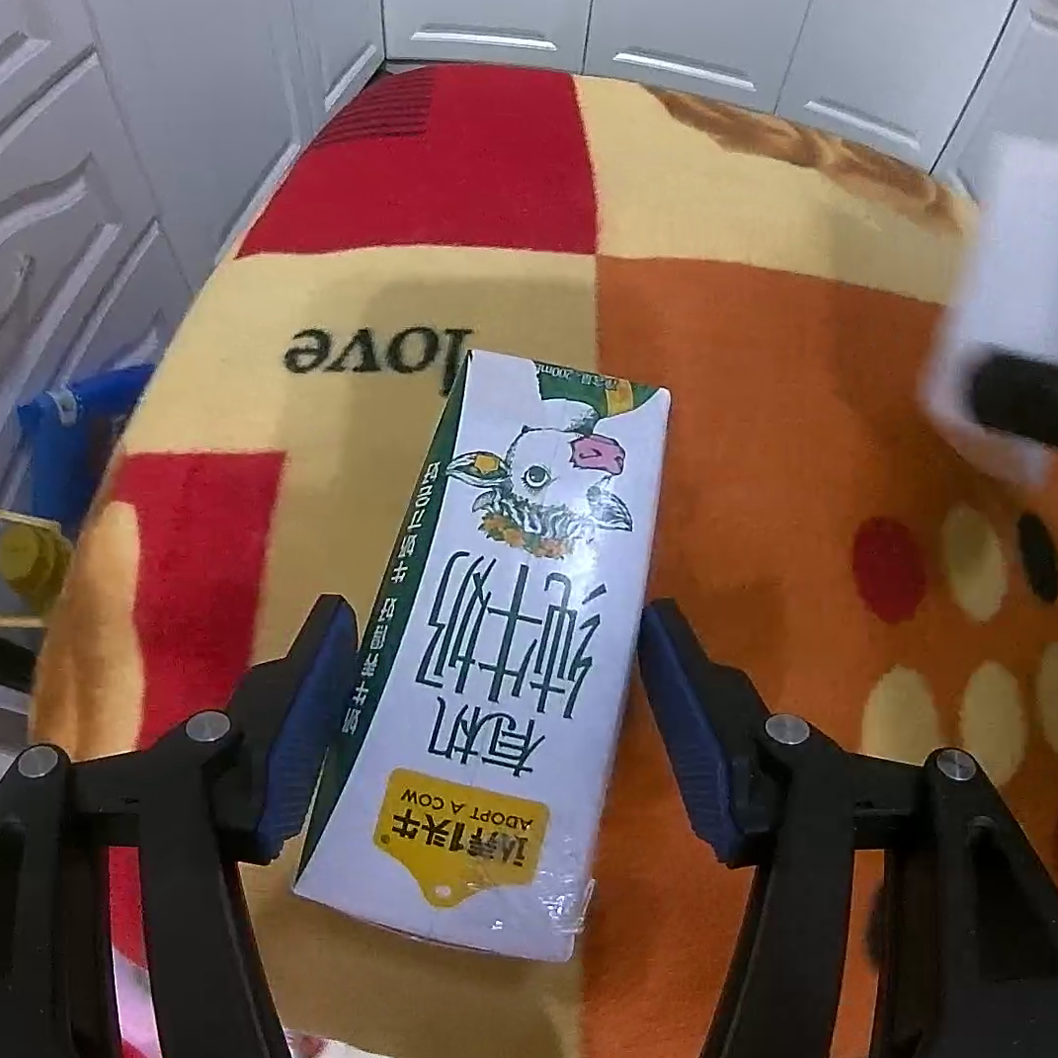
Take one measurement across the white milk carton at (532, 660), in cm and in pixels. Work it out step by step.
Actual size ≈ 4.9 cm
Edge pixels: (367, 625), (628, 681)
Apparent size = √((628 − 367)² + (681 − 625)²) = 267 px
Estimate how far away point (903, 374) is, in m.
0.183
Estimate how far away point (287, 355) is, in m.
0.174
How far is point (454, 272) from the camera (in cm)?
19.4
